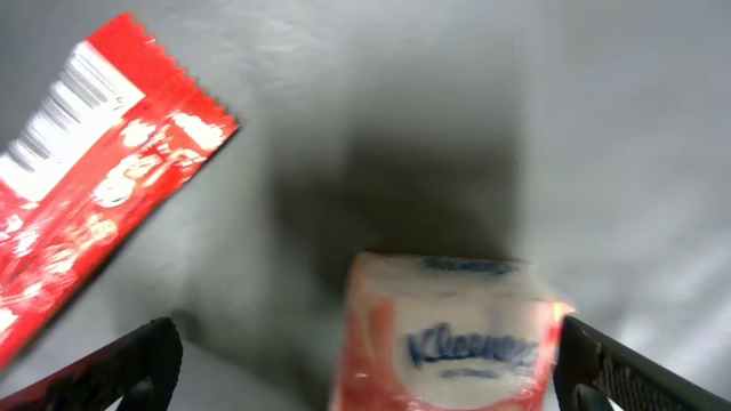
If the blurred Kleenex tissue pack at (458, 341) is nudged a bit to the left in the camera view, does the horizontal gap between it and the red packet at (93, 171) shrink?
Yes

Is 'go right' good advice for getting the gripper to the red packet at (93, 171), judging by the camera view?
No

